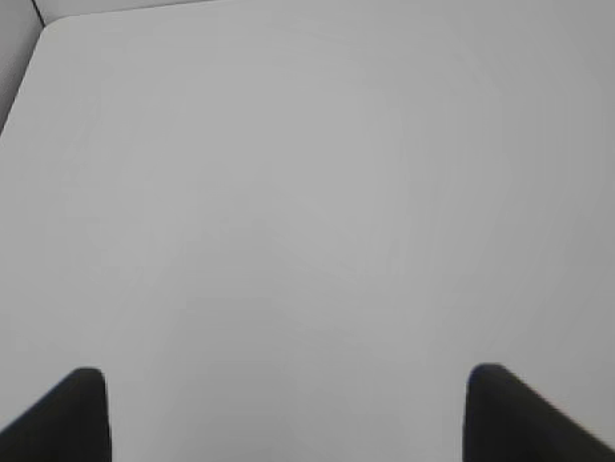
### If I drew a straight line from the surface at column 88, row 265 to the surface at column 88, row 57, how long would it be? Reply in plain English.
The distance of the surface at column 88, row 265 from the surface at column 88, row 57 is about 10.7 inches.

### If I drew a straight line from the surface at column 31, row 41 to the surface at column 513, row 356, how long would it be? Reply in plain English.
The distance of the surface at column 31, row 41 from the surface at column 513, row 356 is about 22.5 inches.

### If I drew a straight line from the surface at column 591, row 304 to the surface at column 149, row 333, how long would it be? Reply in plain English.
The distance of the surface at column 591, row 304 from the surface at column 149, row 333 is about 11.0 inches.

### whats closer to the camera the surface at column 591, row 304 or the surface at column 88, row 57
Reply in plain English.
In the depth comparison of the surface at column 591, row 304 and the surface at column 88, row 57, the closer one is the surface at column 591, row 304.

